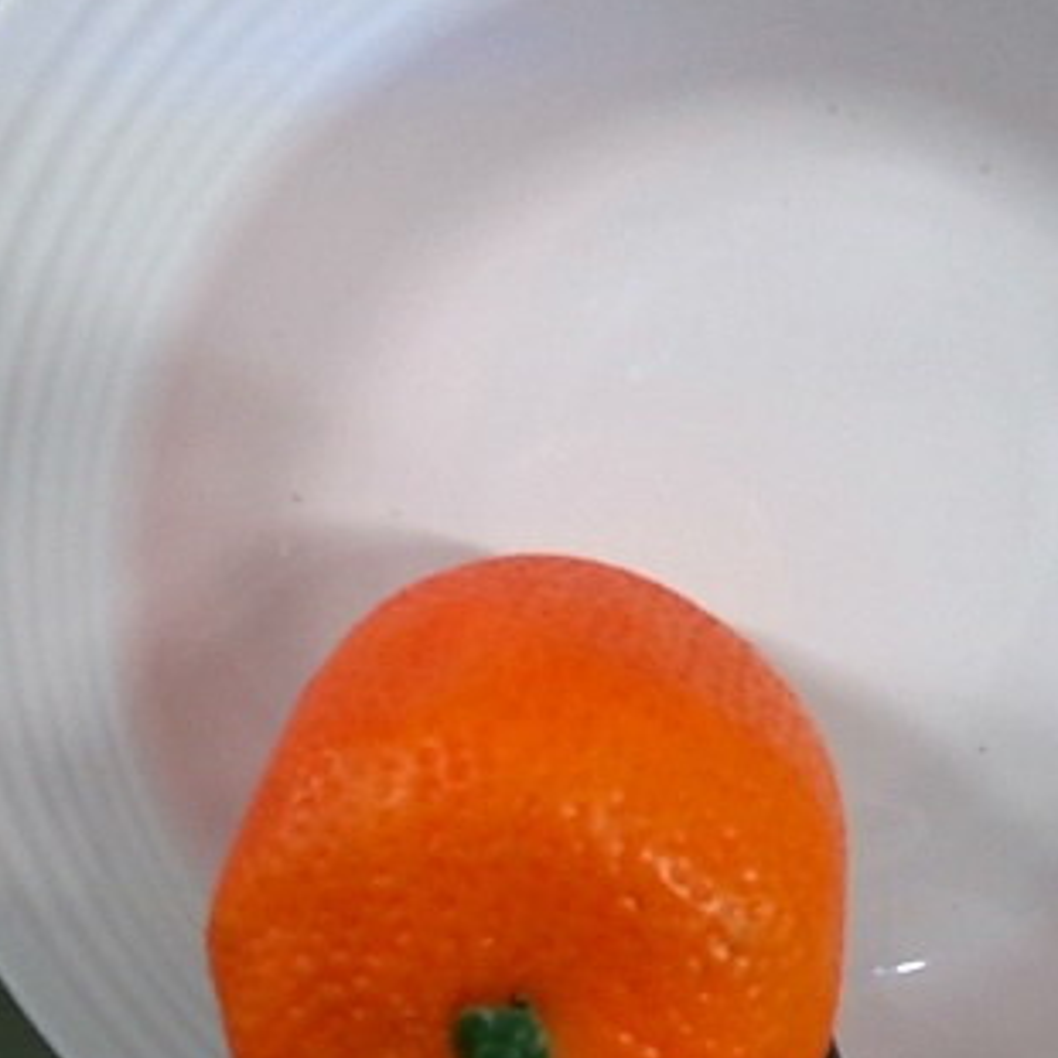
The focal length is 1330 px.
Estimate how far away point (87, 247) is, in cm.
14.6
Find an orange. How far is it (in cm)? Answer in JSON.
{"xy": [530, 912], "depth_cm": 11.7}
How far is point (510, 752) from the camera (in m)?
0.120
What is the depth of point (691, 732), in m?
0.126
